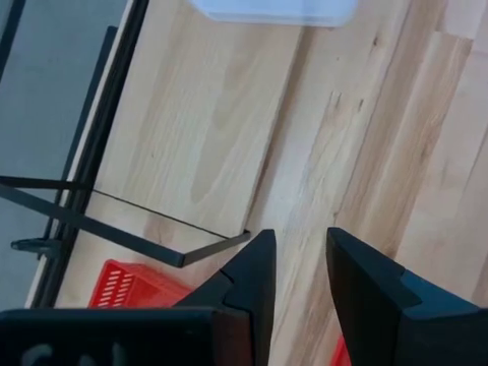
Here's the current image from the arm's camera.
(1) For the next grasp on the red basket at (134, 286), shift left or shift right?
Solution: left
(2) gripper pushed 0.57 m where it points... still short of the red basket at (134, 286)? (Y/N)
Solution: N
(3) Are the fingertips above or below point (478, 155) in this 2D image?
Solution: below
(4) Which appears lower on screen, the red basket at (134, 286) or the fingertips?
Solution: the red basket at (134, 286)
